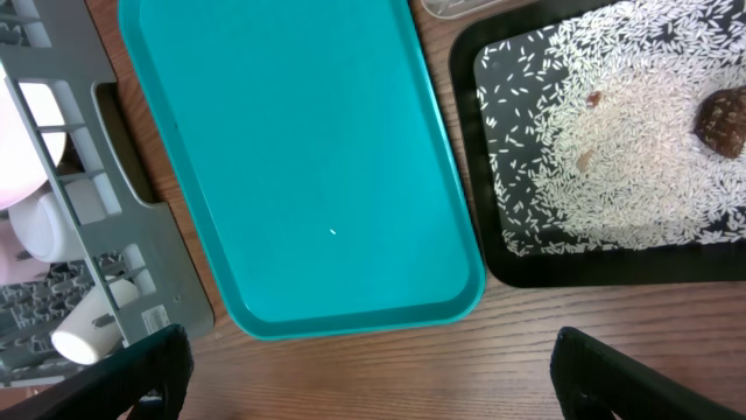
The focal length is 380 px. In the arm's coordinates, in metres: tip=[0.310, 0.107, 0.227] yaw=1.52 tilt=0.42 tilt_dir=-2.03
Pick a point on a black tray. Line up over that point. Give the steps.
Black tray: pixel (692, 263)
Going straight down, the gripper lands at: (482, 183)
Error right in the image ≈ 0.142 m
Error up in the image ≈ -0.043 m
Image right, in the arm's axes = (cos(yaw), sin(yaw)) = (cos(1.52), sin(1.52)) = (0.051, 0.999)
Image up, in the arm's axes = (-sin(yaw), cos(yaw)) = (-0.999, 0.051)
Move = error right · image right + error up · image up = 0.142 · (0.051, 0.999) + (-0.043) · (-0.999, 0.051) = (0.050, 0.140) m
New position = tip + move = (0.310, 0.107) + (0.050, 0.140) = (0.360, 0.247) m
Distance to move = √(0.050² + 0.140²) = 0.149 m
Already lined up (within 0.02 m)? 0.149 ≥ 0.02, so no
